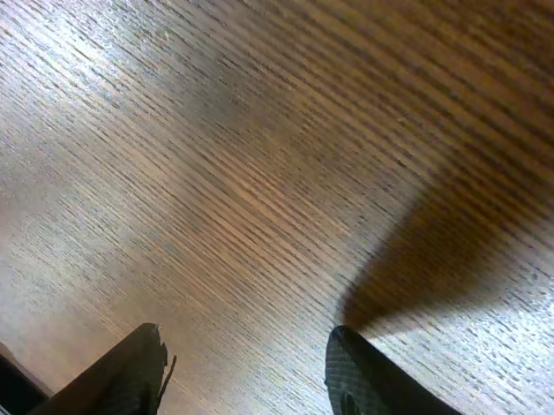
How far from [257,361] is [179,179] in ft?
0.22

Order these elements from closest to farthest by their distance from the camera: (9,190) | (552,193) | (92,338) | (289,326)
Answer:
(552,193) → (289,326) → (9,190) → (92,338)

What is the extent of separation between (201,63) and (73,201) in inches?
2.90

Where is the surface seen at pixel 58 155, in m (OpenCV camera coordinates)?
(-0.070, -0.017, 0.113)

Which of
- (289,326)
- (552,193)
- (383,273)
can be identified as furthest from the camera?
(289,326)

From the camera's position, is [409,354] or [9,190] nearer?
[409,354]

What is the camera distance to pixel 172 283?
12.1 centimetres

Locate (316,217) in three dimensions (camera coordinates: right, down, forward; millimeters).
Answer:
(9, 2, 87)

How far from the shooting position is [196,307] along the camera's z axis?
122 mm

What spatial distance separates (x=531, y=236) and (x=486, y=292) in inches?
0.59

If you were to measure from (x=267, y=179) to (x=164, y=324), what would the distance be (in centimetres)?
8.0

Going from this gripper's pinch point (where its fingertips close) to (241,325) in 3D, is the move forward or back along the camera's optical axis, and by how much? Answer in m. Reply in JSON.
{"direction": "forward", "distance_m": 0.023}

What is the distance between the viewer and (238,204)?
0.308 ft

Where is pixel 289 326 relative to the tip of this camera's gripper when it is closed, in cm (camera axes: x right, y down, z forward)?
(1.2, 0.0, 1.4)

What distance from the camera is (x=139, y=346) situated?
0.08 metres

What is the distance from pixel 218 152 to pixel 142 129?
2.3 centimetres

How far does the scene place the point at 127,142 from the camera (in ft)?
0.32

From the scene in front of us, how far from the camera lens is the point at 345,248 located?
88mm

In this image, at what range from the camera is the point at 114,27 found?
83 mm

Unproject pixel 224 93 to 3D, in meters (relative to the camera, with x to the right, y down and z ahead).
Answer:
(-0.012, -0.025, 0.081)

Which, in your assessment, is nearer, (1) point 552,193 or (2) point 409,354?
(1) point 552,193

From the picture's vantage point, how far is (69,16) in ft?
0.28

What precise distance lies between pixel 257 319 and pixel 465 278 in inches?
2.29

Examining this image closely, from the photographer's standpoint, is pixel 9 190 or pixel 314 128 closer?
pixel 314 128

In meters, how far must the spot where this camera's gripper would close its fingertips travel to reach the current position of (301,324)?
0.02

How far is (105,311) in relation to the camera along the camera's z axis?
5.90 inches

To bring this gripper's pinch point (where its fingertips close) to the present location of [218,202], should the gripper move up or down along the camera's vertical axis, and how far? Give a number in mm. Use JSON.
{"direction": "up", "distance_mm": 36}
